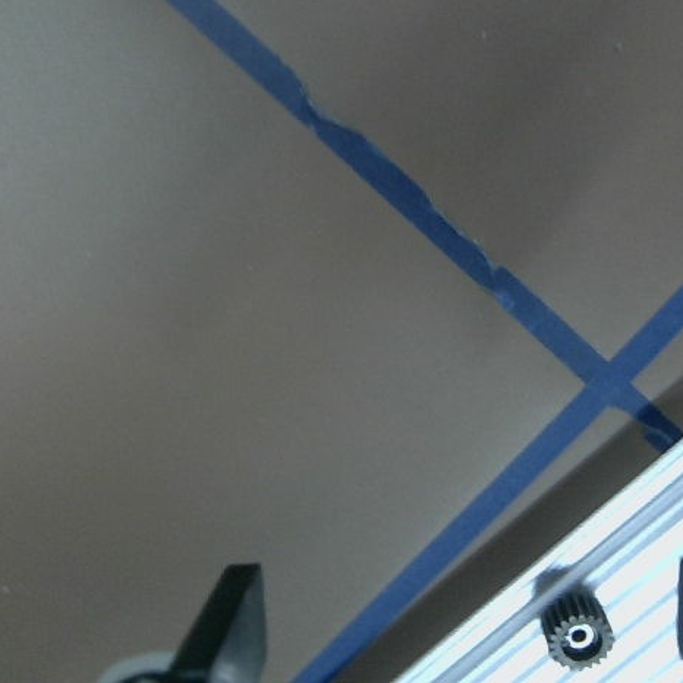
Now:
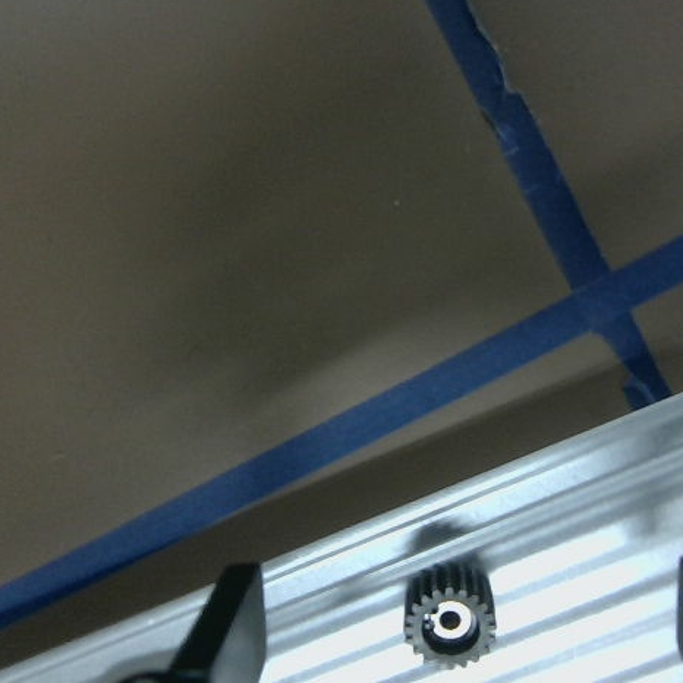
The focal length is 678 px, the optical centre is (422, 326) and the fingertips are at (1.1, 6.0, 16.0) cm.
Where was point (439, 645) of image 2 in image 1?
[576, 655]
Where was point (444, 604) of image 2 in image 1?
[572, 628]
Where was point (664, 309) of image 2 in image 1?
[654, 374]
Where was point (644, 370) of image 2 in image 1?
[654, 419]
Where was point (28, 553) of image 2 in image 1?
out of view
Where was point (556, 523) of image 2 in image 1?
[629, 543]
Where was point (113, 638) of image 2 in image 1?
out of view
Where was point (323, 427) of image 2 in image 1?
[444, 533]
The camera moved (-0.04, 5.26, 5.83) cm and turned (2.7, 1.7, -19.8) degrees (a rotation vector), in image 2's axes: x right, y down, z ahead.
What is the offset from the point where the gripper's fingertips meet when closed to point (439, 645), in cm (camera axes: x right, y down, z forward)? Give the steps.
Same point in image 1: (576, 655)
Lens distortion: small
Corrected for the turn = (576, 655) rotated by (-2.7, -1.7, 19.8) degrees = (431, 724)
Shift in y = 724 − 645 = 79 px
Pixels from centre = 724 − 326 = 398 px
Depth = (focal length × move down − pixels from centre × move ahead) / shift = (678 × 5.26 − 398 × 5.83) / 79 = (3566.28 − 2320.34) / 79 = 1245.94 / 79 = 15.8 cm
Right of the camera = (x − centre x) × depth / focal length = (439 − 422) × 15.8 / 678 = 0.4 cm
Down from the camera = (y − centre y) × depth / focal length = (645 − 326) × 15.8 / 678 = 7.4 cm
From the fingertips = (right, down, depth) − fingertips = (0.4, 7.4, 15.8) − (1.1, 6.0, 16.0) = (-0.7, 1.4, -0.2) cm
Between the fingers? maybe
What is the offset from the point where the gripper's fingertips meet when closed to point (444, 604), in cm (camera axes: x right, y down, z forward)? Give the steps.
Same point in image 1: (572, 628)
Lens distortion: small
Corrected for the turn = (572, 628) rotated by (-2.7, -1.7, 19.8) degrees = (436, 696)
Shift in y = 696 − 604 = 92 px
Pixels from centre = 696 − 326 = 370 px
Depth = (focal length × move down − pixels from centre × move ahead) / shift = (678 × 5.26 − 370 × 5.83) / 92 = (3566.28 − 2157.1) / 92 = 1409.18 / 92 = 15.3 cm
Right of the camera = (x − centre x) × depth / focal length = (444 − 422) × 15.3 / 678 = 0.5 cm
Down from the camera = (y − centre y) × depth / focal length = (604 − 326) × 15.3 / 678 = 6.3 cm
From the fingertips = (right, down, depth) − fingertips = (0.5, 6.3, 15.3) − (1.1, 6.0, 16.0) = (-0.6, 0.3, -0.7) cm
Between the fingers? yes
